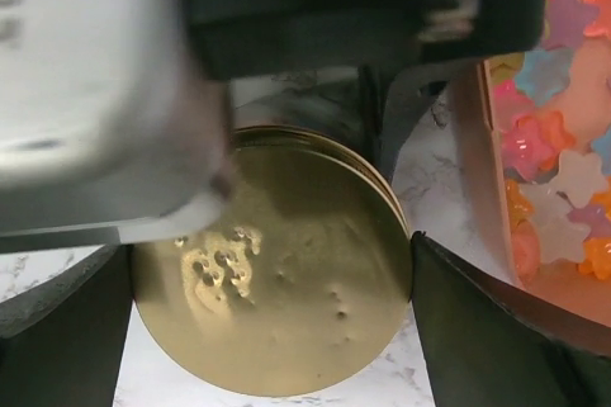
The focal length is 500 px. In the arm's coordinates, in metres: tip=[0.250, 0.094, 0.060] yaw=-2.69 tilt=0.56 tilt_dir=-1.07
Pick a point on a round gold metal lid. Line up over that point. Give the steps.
Round gold metal lid: pixel (274, 302)
Spot straight below the gripper: (272, 251)
Gap right in the picture ≈ 0.001 m
Gap up in the picture ≈ -0.010 m
Picture right, in the arm's axes = (cos(yaw), sin(yaw)) = (cos(-2.69), sin(-2.69)) = (-0.900, -0.436)
Picture up, in the arm's axes = (-sin(yaw), cos(yaw)) = (0.436, -0.900)
Move = gap right × picture right + gap up × picture up = 0.001 × (-0.900, -0.436) + (-0.010) × (0.436, -0.900) = (-0.005, 0.009) m
New position = tip + move = (0.250, 0.094) + (-0.005, 0.009) = (0.245, 0.103) m
Length of the move = √((-0.005)² + 0.009²) = 0.010 m
Lined up before the move (within 0.02 m)? 0.010 < 0.02, so yes
